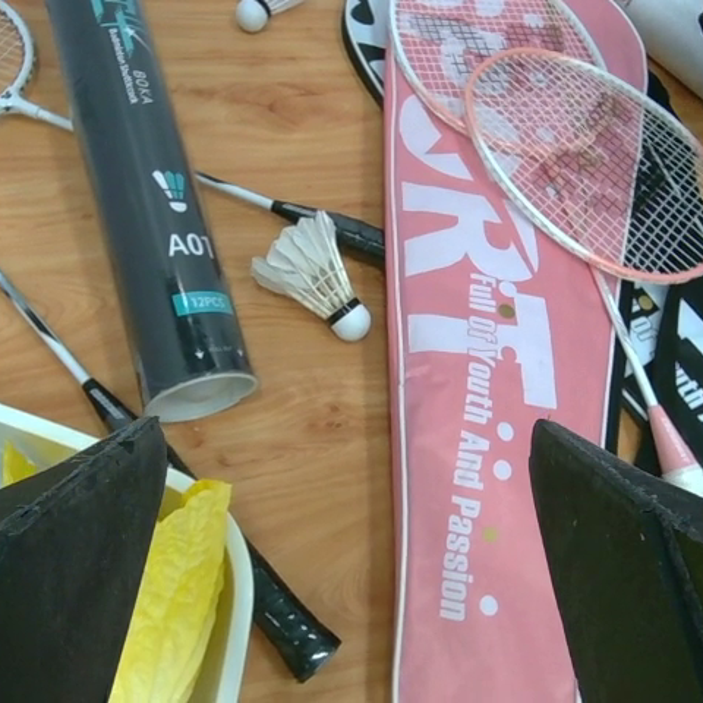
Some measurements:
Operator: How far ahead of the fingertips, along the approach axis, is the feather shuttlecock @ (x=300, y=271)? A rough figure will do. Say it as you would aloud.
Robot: Two hundred sixteen millimetres
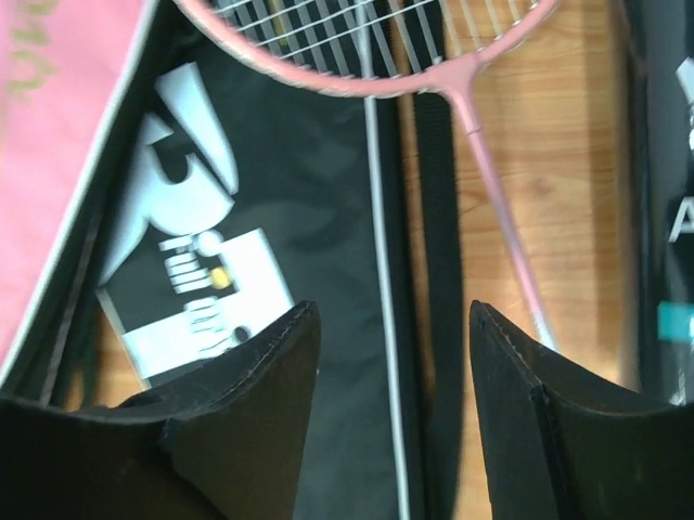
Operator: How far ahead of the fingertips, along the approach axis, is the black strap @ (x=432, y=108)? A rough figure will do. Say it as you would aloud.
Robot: One hundred thirteen millimetres
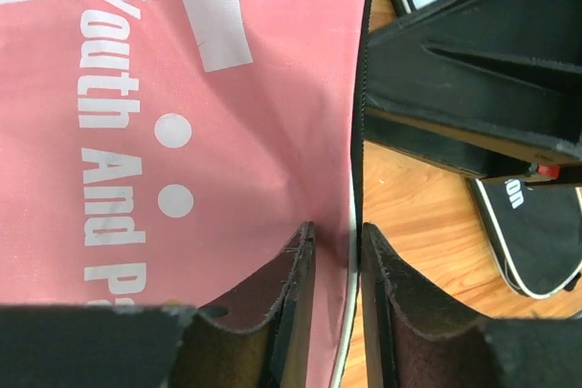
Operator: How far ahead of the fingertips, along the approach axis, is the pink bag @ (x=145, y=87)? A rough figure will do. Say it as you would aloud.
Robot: Forty-eight millimetres
